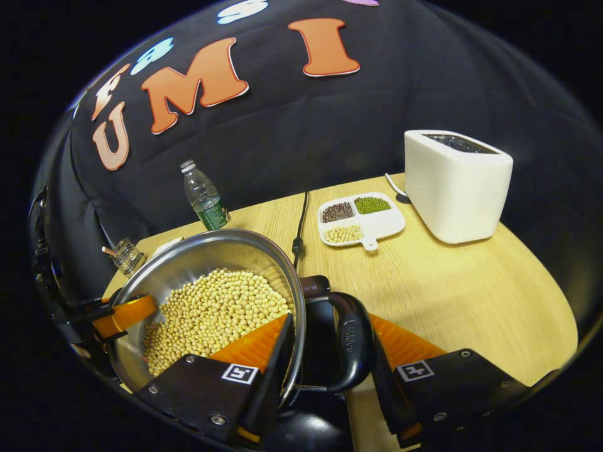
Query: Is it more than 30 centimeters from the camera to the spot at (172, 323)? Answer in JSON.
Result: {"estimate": false}
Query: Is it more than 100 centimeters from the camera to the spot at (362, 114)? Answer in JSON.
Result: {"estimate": false}
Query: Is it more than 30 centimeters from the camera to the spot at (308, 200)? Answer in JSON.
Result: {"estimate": true}
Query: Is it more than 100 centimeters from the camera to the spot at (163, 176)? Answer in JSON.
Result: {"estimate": false}
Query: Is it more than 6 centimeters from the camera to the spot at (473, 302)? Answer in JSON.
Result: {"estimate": true}
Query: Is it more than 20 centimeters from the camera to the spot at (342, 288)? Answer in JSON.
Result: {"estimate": true}
